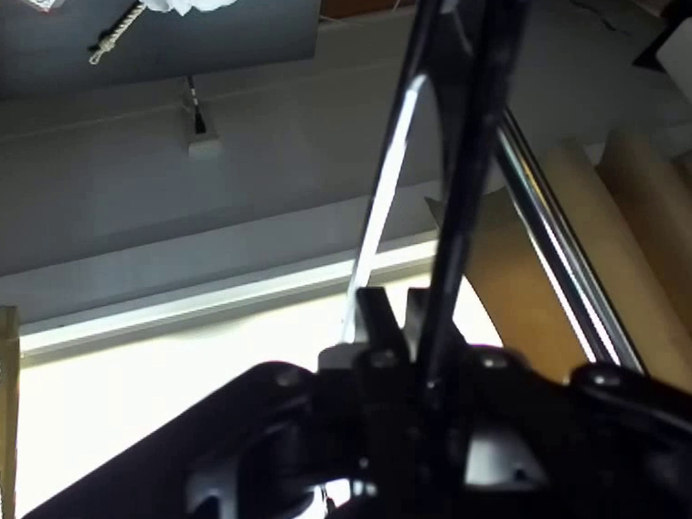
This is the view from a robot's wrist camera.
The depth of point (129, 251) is 1384mm.
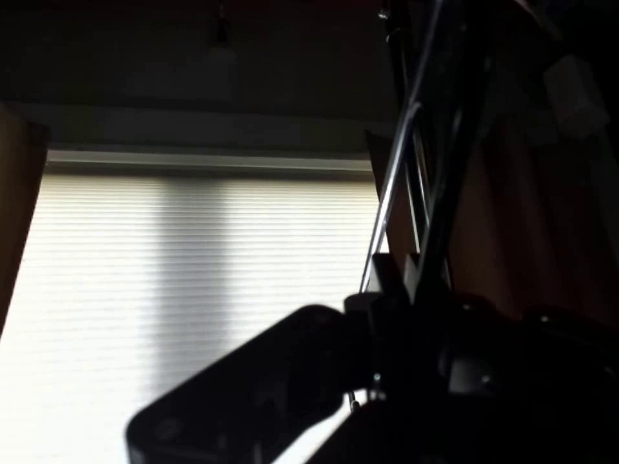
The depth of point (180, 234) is 1210mm.
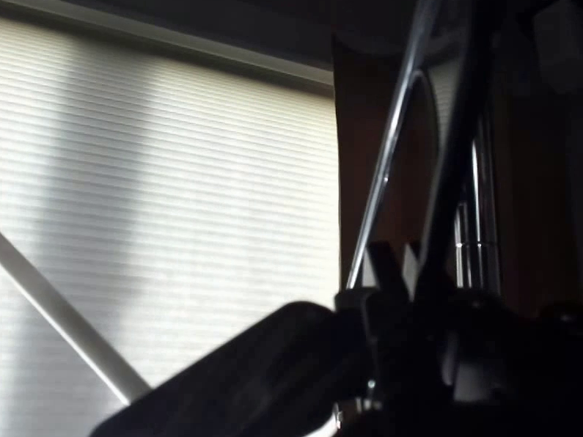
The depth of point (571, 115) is 1398mm.
